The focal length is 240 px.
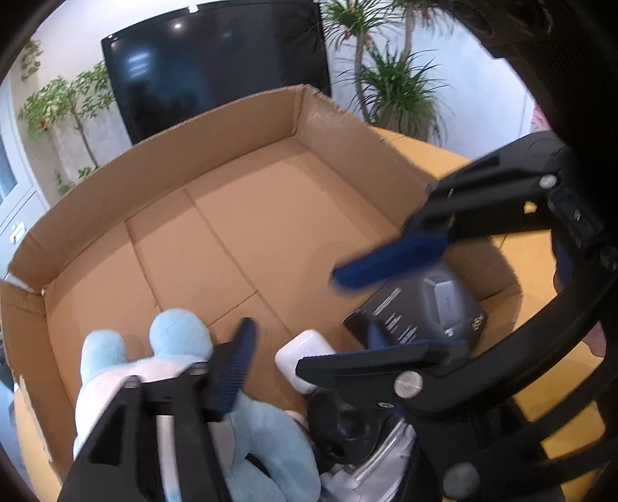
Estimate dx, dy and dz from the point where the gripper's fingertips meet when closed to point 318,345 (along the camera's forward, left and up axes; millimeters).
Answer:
(43, -6, -28)

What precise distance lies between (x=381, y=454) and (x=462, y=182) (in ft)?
0.537

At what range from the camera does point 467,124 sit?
46.94 inches

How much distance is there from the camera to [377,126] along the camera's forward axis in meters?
1.271

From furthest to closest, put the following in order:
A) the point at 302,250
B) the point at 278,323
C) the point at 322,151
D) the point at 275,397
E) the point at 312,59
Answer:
the point at 312,59 > the point at 322,151 > the point at 302,250 > the point at 278,323 > the point at 275,397

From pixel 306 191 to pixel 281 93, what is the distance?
133 millimetres

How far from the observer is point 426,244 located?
0.265 feet

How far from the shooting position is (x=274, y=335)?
0.190 meters

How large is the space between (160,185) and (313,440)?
28.7 centimetres

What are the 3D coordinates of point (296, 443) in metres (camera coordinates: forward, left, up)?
(0.120, 0.009, -0.115)

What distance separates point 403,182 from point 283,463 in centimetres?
26.0

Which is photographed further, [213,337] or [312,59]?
[312,59]

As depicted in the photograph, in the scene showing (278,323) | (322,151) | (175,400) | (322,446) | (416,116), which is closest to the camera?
(175,400)

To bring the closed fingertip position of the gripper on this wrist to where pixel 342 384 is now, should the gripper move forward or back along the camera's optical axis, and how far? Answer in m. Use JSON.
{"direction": "back", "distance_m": 0.065}

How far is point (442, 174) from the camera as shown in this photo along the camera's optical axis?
17.37 inches

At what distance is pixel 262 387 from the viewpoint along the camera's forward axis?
0.557 feet

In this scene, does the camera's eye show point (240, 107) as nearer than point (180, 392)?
No

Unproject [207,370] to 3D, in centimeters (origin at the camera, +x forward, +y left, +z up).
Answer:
(8.2, 4.1, -4.3)

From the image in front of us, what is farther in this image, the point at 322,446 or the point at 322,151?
the point at 322,151

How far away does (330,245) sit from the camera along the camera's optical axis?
0.774ft

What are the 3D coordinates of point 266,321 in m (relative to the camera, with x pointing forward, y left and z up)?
(0.195, 0.037, -0.050)

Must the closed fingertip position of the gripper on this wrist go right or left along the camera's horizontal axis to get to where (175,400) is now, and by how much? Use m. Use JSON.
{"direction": "left", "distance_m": 0.046}

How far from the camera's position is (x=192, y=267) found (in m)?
0.205

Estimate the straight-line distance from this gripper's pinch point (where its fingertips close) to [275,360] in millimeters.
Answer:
63

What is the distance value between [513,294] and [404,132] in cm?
133.8

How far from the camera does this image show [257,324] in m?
0.192

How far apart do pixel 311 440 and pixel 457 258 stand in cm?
21.6
